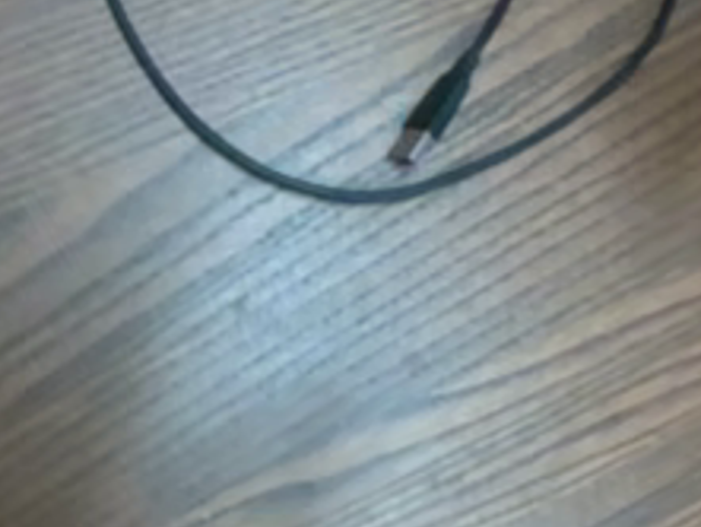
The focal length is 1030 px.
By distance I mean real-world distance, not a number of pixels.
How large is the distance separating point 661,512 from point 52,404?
0.230 metres

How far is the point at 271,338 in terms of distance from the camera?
37.2 cm

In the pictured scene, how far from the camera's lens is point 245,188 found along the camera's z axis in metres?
0.376

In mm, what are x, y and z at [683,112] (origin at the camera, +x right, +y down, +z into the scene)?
(133, -60, 407)

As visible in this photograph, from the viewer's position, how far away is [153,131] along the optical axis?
1.223 feet

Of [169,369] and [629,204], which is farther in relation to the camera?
[629,204]

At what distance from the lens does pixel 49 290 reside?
361 mm

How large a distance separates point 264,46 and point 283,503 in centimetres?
16.4

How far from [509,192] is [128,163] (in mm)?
139

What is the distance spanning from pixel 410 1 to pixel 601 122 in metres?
0.086

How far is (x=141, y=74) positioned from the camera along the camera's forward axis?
1.227 ft

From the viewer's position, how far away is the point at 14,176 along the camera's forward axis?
0.364 m

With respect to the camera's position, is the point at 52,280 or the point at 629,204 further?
the point at 629,204

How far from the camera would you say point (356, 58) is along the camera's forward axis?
0.387 m

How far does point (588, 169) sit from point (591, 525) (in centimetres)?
13.7

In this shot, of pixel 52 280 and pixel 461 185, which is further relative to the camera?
pixel 461 185

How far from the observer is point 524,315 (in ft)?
1.272

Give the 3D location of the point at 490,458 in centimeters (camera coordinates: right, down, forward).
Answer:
(5.3, 7.3, 38.0)

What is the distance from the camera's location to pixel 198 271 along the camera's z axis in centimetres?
37.0

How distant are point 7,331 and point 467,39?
19.7cm

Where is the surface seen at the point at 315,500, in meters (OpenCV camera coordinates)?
(-0.012, 0.085, 0.368)
